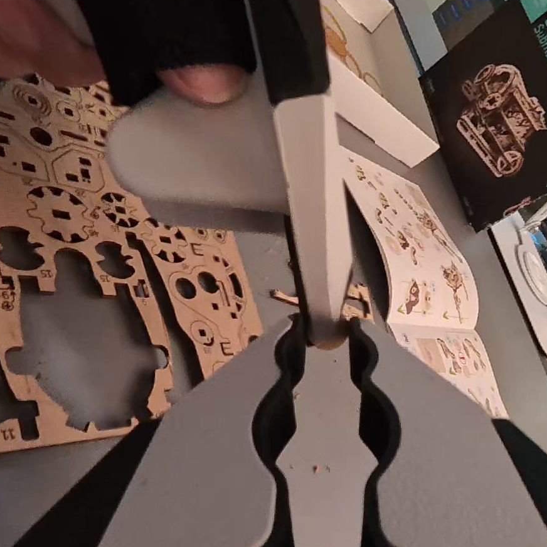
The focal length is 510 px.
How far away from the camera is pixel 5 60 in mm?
171

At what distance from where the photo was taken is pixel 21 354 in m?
0.170

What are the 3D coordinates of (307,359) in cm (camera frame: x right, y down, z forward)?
(2.0, 4.8, 26.1)

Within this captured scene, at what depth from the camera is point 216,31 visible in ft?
0.440

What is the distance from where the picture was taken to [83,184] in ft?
0.713

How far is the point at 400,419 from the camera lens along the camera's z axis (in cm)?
8.9

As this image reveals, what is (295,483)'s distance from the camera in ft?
0.699

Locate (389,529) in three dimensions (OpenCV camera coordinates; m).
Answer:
(0.017, 0.037, 0.066)

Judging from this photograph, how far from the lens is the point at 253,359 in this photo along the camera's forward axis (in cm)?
11.2

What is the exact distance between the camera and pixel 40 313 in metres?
0.181

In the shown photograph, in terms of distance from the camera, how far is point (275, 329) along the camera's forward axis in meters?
0.125
